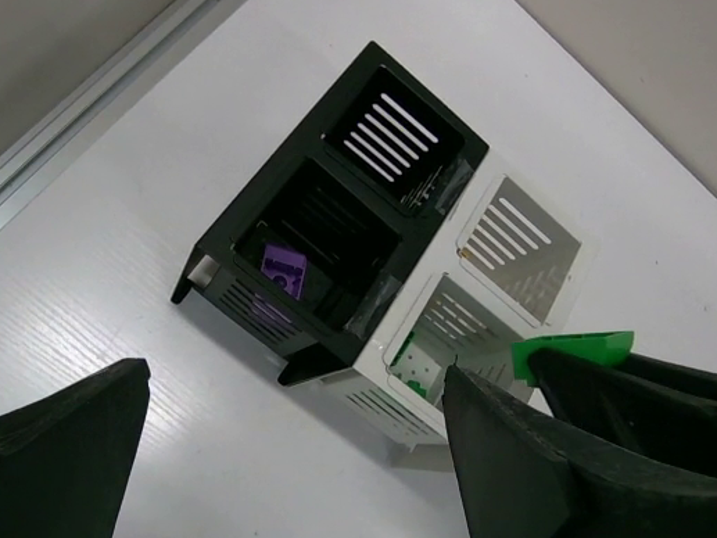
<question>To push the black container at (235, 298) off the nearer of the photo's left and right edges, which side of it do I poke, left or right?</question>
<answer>right</answer>
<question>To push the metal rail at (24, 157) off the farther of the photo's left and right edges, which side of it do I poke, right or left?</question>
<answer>left</answer>
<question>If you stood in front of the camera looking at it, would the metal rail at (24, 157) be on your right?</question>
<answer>yes</answer>
